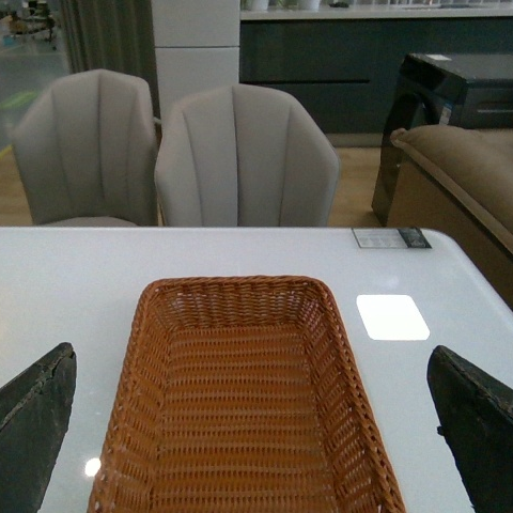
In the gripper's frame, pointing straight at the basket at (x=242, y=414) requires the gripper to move down.
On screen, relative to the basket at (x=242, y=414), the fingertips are higher.
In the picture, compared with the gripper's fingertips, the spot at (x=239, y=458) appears lower.
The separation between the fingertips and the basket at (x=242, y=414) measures 15.3 in.
